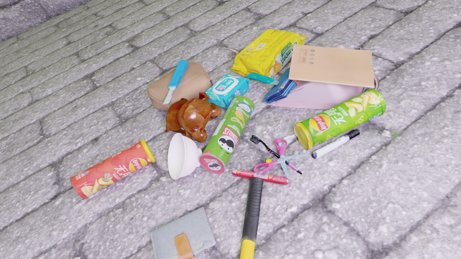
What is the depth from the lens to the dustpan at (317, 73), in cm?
96.4
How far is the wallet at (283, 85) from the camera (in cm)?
92.9
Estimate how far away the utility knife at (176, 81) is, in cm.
101.3
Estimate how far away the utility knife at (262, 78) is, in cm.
98.3
